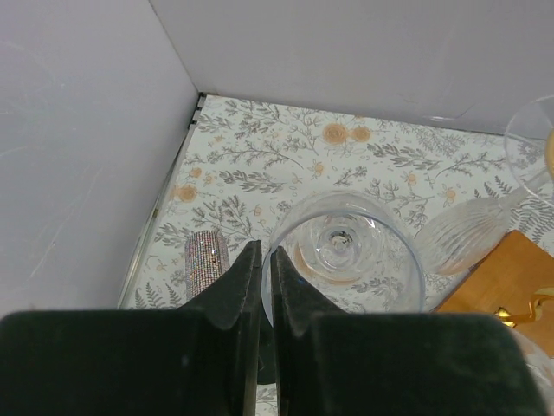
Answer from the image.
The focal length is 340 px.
**Question:** For this photo, is point (288, 94) or point (86, 128) closer to the camera?
1: point (86, 128) 2: point (288, 94)
**Answer:** 1

**Question:** Point (145, 301) is how far from the camera?
1: 501 mm 2: 710 mm
**Answer:** 1

**Question:** Check whether the distance from the camera to point (493, 282) is below 600 mm.
1: Yes 2: No
**Answer:** 1

